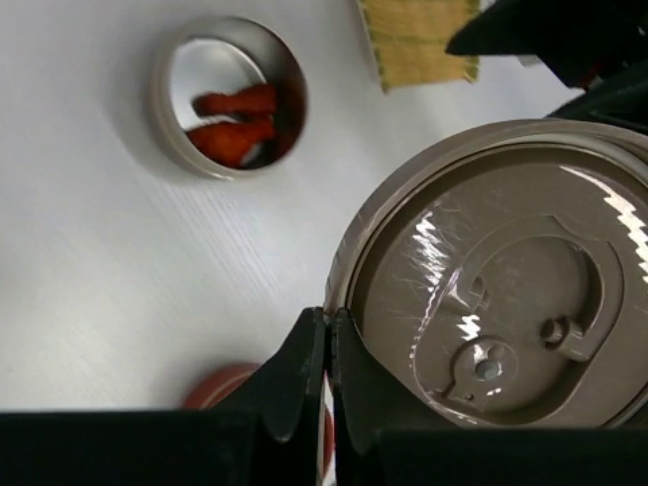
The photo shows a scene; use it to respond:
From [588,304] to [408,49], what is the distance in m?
0.395

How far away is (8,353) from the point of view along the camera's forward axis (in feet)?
1.113

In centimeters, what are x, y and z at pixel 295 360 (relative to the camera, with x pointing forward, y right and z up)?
(10.2, -0.5, -2.3)

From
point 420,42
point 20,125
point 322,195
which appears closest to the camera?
point 20,125

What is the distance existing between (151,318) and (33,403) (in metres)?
0.095

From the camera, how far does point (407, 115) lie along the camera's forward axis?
0.526 meters

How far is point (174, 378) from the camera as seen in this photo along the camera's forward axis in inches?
15.92

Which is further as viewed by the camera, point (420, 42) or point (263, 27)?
point (420, 42)

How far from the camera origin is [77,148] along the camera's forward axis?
14.08 inches

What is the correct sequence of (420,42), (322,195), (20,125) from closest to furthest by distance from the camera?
(20,125) → (322,195) → (420,42)

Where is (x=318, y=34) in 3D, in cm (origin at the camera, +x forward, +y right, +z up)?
(46.2, -0.5, 18.3)

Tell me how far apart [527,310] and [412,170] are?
57 mm

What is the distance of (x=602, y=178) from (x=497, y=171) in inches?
1.16

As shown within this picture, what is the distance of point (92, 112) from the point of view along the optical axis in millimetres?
362

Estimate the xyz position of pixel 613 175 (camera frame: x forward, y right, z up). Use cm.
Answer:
(14.3, 7.9, 1.8)

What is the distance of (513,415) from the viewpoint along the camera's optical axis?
0.164m

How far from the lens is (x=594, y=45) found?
0.313 meters

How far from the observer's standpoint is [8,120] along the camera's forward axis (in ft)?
1.094

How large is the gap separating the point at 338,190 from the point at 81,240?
0.731ft

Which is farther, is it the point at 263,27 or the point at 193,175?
the point at 193,175

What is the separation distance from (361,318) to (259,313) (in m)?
0.304

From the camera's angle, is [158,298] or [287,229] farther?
[287,229]

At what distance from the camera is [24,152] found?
0.340 metres
